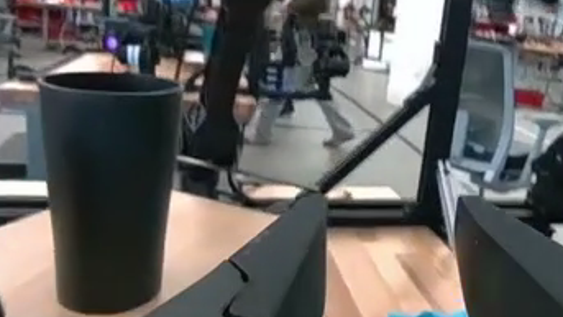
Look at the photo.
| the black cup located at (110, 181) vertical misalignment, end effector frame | down by 2.5 inches |
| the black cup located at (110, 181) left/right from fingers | left by 5.3 inches |
